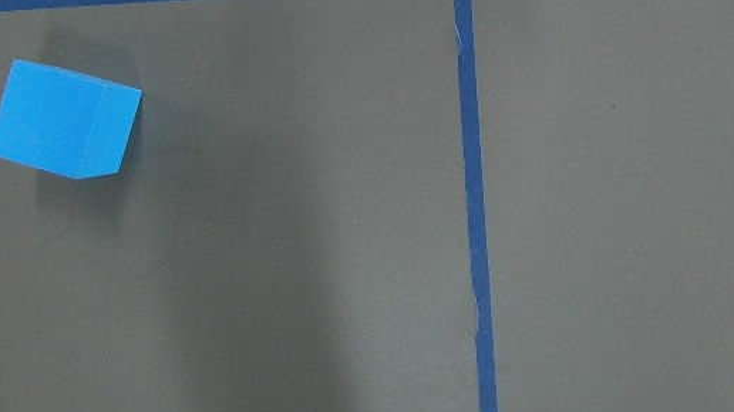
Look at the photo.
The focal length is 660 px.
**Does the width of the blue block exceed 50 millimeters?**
Yep

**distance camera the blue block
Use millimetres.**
About 325 millimeters

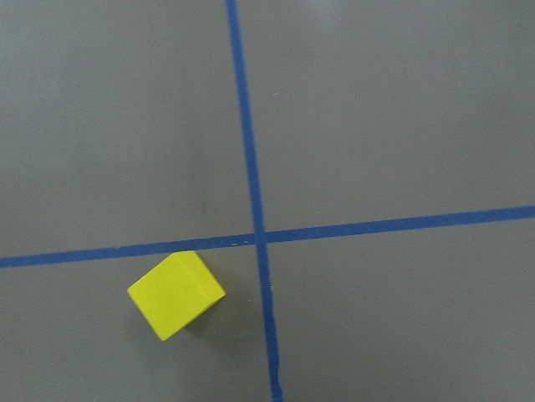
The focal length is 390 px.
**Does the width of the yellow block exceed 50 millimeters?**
Yep

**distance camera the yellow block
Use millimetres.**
About 299 millimeters

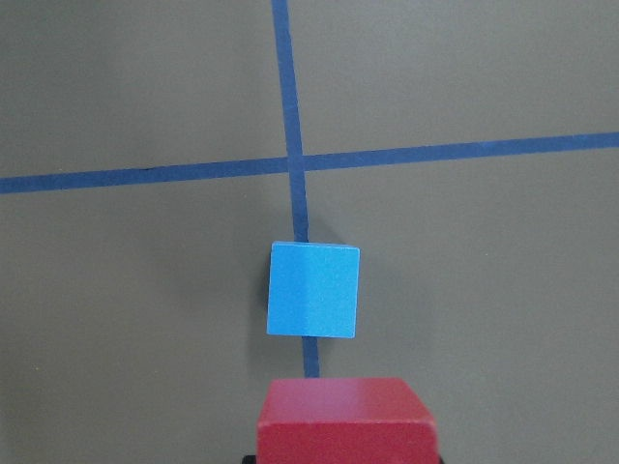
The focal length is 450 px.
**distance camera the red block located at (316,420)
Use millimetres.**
About 129 millimeters

